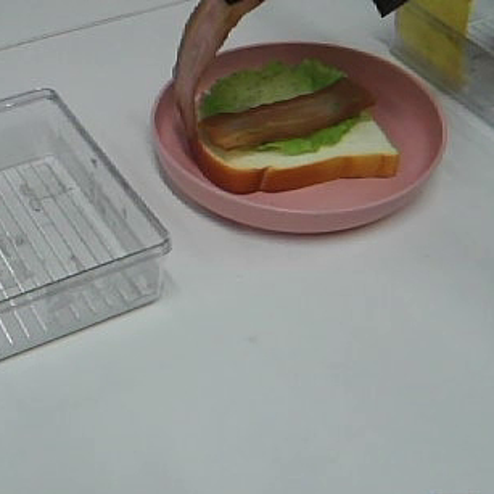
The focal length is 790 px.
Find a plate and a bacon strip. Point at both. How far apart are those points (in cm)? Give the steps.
Plate: at (337, 205), depth ~ 54.9 cm
Bacon strip: at (298, 116), depth ~ 56.7 cm
Gap across the image ~ 7.0 cm
Depth gap = 56.7 - 54.9 = 1.8 cm
Total distance = sqrt(gap across the image**2 + depth gap**2) = sqrt(7.0**2 + 1.8**2) = 7.2 cm
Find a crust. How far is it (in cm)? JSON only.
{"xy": [374, 164], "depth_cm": 56.0}
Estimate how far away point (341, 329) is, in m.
0.481
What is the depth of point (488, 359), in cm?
46.3
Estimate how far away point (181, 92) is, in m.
0.556
